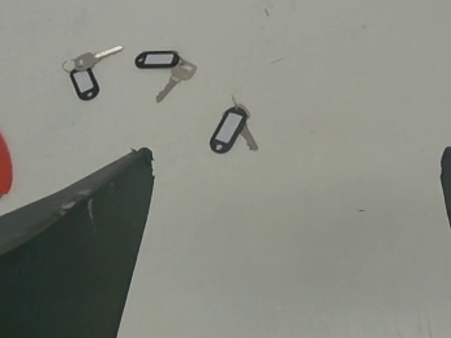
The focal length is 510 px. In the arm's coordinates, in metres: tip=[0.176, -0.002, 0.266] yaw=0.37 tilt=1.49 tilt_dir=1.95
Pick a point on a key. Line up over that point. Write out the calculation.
Key: pixel (184, 72)
Spot straight below the gripper: (341, 329)
Error right in the picture ≈ -0.145 m
Error up in the picture ≈ 0.242 m
Picture right, in the arm's axes = (cos(yaw), sin(yaw)) = (cos(0.37), sin(0.37)) = (0.932, 0.362)
Picture up, in the arm's axes = (-sin(yaw), cos(yaw)) = (-0.362, 0.932)
Move = error right × picture right + error up × picture up = -0.145 × (0.932, 0.362) + 0.242 × (-0.362, 0.932) = (-0.223, 0.173) m
New position = tip + move = (0.176, -0.002) + (-0.223, 0.173) = (-0.047, 0.171) m
Length of the move = √((-0.223)² + 0.173²) = 0.282 m
Already lined up (within 0.02 m)? 0.282 ≥ 0.02, so no
